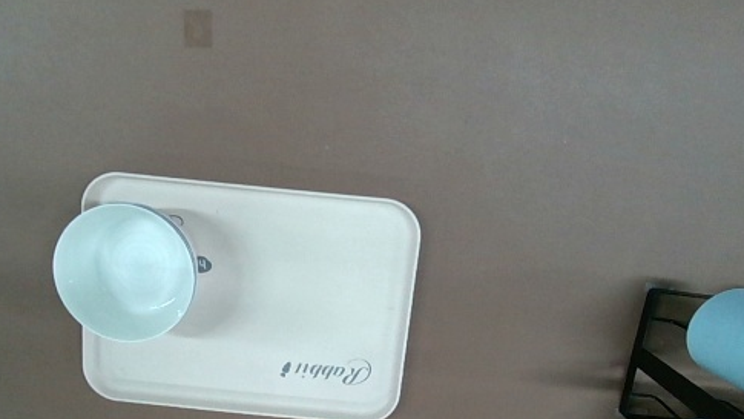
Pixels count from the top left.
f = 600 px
How wide must the gripper open to fit around the bowl? No need to be exact. Tell me briefly.
Answer:
Something like 121 mm.
At what distance from the camera does the bowl appear? No need to be exact. Tell me briefly.
Answer:
537 mm.
How far away does the rack sit from the point where this was shot? No need to be exact. Answer in a sentence.
Answer:
It's about 548 mm away.
How much distance separates the camera from the tray? No need to be exact. Answer in a sentence.
Answer:
The tray sits about 558 mm away.
